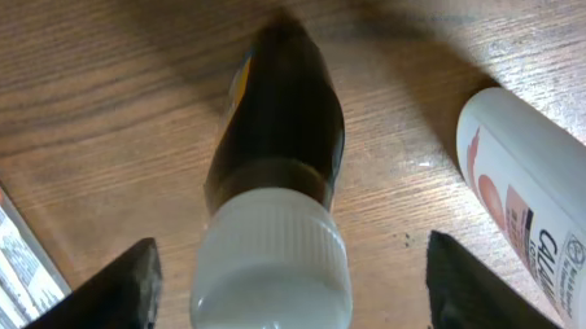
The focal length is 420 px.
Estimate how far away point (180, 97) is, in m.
0.177
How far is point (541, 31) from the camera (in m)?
0.165
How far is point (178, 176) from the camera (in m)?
0.194
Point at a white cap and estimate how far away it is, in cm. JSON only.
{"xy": [271, 285], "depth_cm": 6.9}
